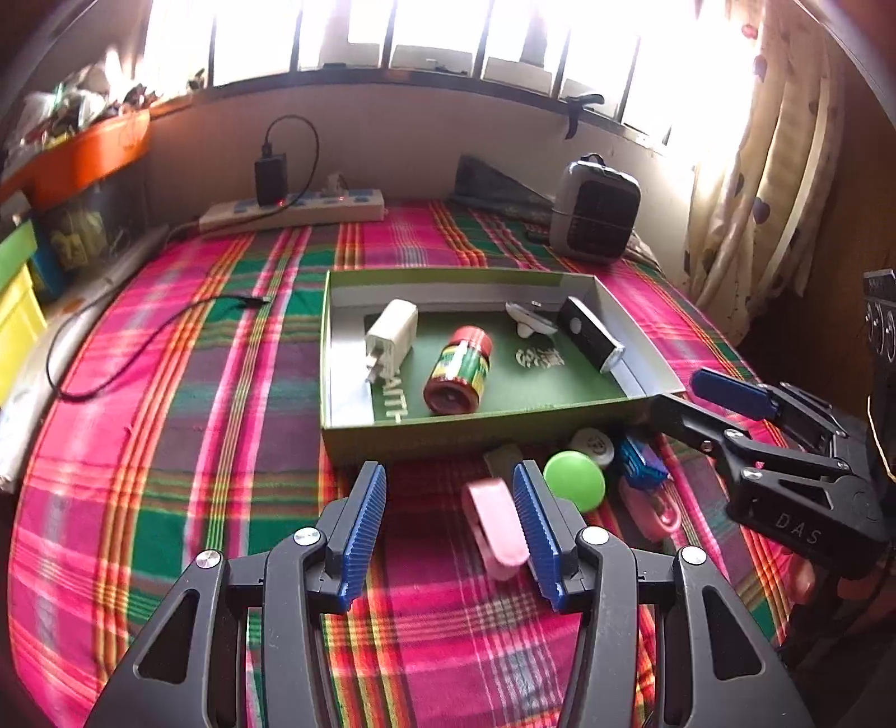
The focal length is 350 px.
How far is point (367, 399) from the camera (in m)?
0.205
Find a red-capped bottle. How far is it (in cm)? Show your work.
Pixel: (460, 376)
Edge pixels: (434, 365), (486, 378)
Size in pixels = sqrt((486 - 434)**2 + (378 - 365)**2) = 54 px
True size ~ 3.0 cm
Depth = focal length * true size / size in pixels = 350 * 3.0 / 54 = 19.4 cm
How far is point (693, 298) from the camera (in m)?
0.520
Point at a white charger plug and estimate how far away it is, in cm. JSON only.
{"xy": [392, 336], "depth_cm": 19.8}
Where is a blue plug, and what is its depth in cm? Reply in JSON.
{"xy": [642, 462], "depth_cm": 16.3}
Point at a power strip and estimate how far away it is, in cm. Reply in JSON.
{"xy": [292, 213], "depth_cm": 37.2}
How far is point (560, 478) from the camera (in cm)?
15.4
